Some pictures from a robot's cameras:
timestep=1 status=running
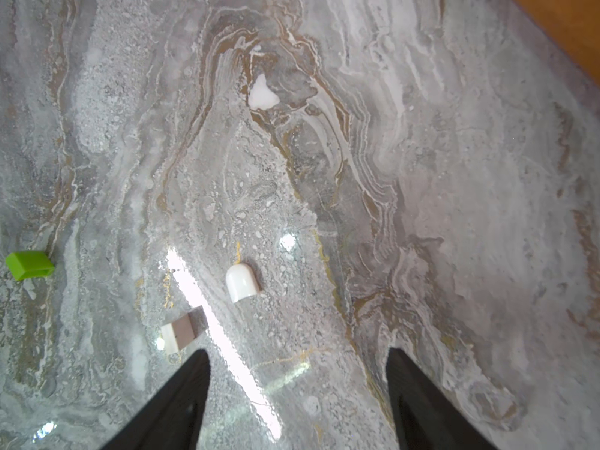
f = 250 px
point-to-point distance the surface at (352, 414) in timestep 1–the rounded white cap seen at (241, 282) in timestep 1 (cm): 10
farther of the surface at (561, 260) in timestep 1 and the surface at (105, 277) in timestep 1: surface at (105, 277) in timestep 1
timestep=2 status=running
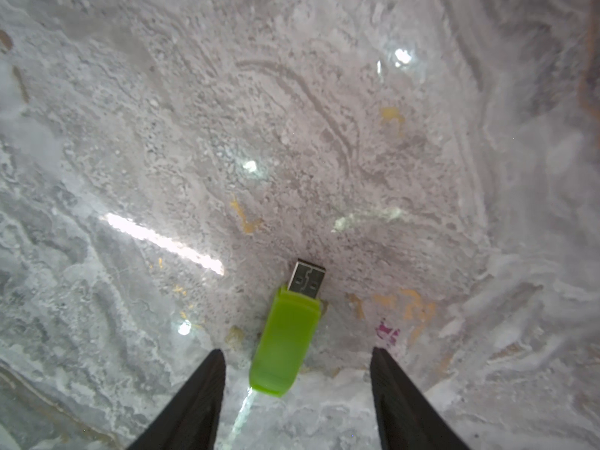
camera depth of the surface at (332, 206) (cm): 10
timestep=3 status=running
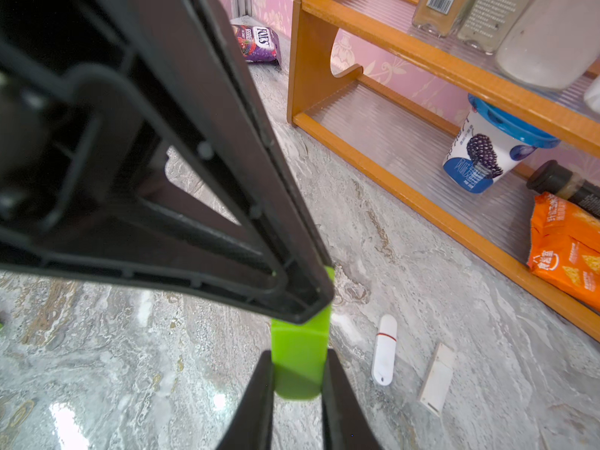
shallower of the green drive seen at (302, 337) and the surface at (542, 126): green drive seen at (302, 337)
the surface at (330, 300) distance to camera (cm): 7
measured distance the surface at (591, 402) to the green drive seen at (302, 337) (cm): 33
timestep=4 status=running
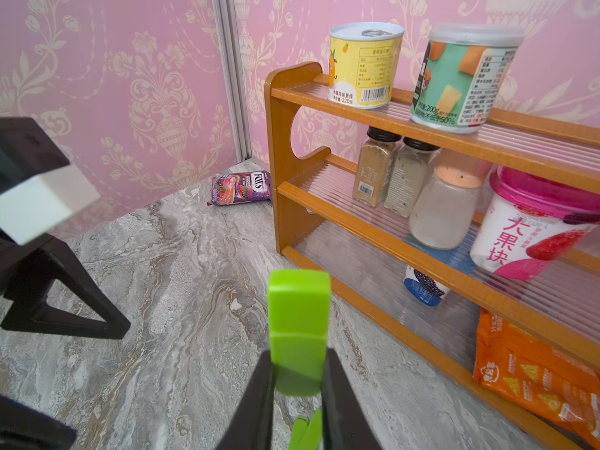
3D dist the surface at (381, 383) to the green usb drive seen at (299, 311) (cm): 34
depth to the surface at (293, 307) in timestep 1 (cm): 15
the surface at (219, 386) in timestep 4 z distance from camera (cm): 34
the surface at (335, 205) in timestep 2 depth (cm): 10
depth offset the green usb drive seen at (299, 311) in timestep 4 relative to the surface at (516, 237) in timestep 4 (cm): -17
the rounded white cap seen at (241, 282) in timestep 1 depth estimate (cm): 15
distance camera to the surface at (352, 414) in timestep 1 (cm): 15
